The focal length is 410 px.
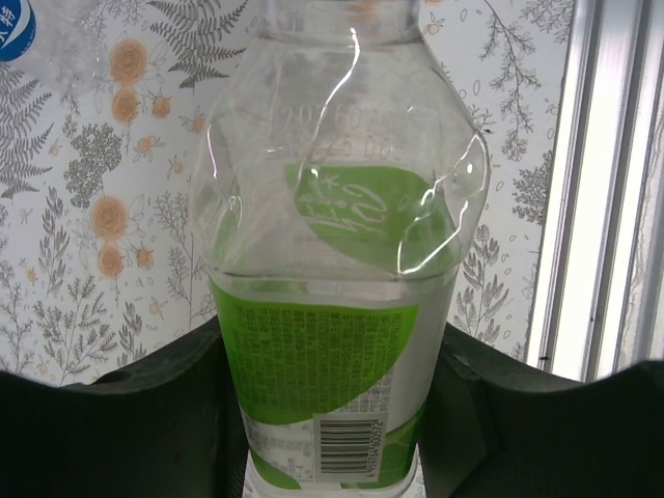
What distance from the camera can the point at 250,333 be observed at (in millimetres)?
81

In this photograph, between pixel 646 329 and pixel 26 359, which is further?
pixel 26 359

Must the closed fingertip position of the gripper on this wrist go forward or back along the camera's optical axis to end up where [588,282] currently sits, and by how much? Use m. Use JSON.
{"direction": "forward", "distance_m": 0.144}

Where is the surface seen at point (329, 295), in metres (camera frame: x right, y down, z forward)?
(0.000, 0.008, 0.073)

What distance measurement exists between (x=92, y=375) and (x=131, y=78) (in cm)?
28.9

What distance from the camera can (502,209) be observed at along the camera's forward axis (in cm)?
30.5

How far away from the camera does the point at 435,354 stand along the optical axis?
9.3 cm

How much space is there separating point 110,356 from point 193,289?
114 mm

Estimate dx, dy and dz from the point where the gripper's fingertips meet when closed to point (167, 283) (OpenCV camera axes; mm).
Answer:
(-150, 13, 225)

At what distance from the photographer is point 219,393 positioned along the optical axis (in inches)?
3.84

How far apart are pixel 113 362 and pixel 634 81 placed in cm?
49.3

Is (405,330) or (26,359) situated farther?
(26,359)

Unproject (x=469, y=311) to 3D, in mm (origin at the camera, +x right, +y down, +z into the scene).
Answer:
(109, 48, 313)

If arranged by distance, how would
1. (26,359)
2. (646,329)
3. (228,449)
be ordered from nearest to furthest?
(228,449), (646,329), (26,359)

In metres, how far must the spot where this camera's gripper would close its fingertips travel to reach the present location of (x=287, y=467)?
0.06

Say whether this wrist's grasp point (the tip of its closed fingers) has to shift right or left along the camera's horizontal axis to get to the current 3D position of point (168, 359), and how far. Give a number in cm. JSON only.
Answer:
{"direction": "left", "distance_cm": 3.6}

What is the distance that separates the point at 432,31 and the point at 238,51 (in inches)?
6.42

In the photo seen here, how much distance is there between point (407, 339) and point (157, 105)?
0.37 m

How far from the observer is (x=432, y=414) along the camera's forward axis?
10.0 centimetres

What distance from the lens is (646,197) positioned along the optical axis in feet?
0.93

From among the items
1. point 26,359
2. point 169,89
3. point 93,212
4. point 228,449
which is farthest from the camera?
point 26,359

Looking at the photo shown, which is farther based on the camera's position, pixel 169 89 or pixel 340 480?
pixel 169 89

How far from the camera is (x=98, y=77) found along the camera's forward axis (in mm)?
385

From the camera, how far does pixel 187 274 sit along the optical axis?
36.9 centimetres

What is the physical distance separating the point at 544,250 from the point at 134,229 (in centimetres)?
35.3

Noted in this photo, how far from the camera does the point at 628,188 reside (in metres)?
0.28

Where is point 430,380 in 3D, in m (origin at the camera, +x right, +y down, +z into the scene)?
(0.024, 0.031, 0.097)
